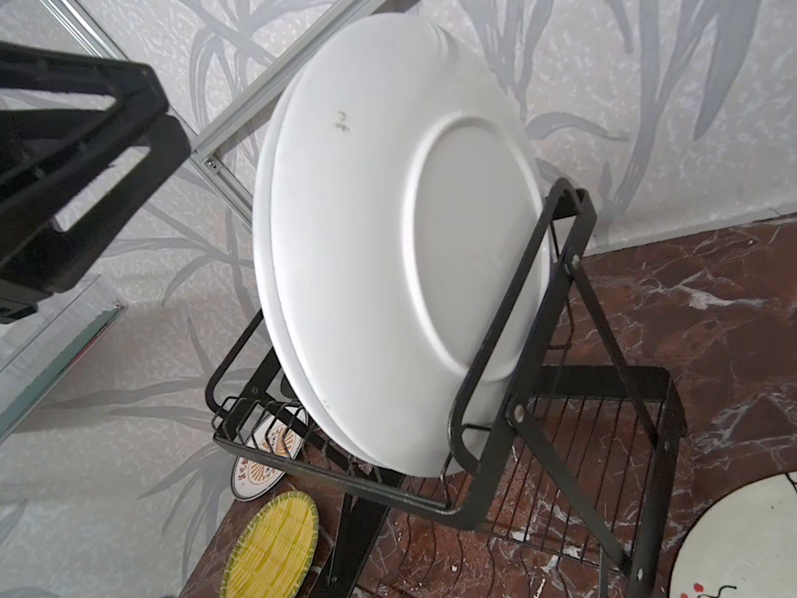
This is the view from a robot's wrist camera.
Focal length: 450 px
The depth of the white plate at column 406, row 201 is 17.2 cm.
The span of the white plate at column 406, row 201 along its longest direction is 16.7 cm.
